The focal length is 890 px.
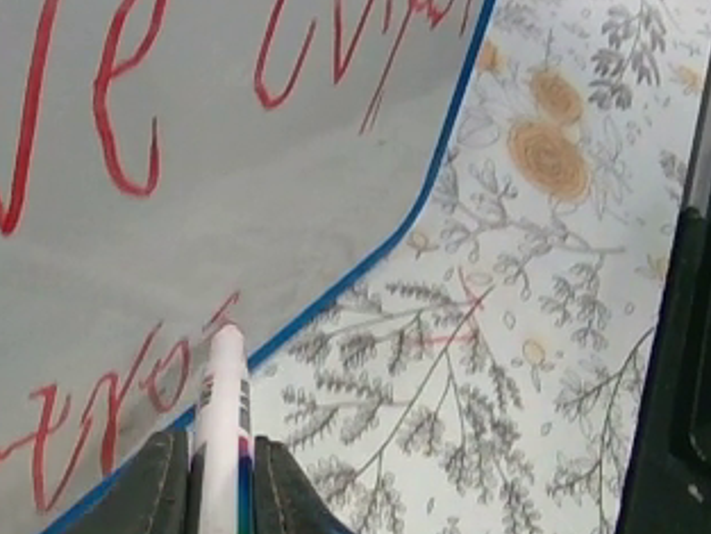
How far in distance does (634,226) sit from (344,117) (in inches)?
8.03

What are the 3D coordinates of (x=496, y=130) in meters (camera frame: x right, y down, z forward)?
(0.054, -0.053, 0.367)

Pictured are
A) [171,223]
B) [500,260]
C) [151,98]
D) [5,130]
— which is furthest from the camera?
[500,260]

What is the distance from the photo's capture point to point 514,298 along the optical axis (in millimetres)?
320

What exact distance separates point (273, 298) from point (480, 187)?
0.436ft

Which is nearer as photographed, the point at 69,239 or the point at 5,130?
the point at 5,130

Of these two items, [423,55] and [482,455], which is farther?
[482,455]

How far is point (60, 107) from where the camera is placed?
12.9cm

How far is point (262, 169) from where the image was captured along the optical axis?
0.630 feet

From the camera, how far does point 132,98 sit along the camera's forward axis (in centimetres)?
14.3

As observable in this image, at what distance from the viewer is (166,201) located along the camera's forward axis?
0.545 feet

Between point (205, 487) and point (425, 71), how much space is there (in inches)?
5.82

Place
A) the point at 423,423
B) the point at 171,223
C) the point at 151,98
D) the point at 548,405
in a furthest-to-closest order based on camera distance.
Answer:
the point at 548,405 > the point at 423,423 > the point at 171,223 > the point at 151,98

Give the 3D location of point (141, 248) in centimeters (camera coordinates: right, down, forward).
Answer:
(-4.1, -0.3, 16.7)

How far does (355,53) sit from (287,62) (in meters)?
0.026

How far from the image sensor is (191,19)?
145mm

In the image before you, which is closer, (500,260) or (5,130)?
(5,130)

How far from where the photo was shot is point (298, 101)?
0.189 m

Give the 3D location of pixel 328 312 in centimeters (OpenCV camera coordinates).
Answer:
(-0.9, 1.4, 27.4)

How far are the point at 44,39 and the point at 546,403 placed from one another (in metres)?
0.223

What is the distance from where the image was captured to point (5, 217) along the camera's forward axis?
5.12 inches

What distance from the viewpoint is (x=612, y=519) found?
0.948 ft
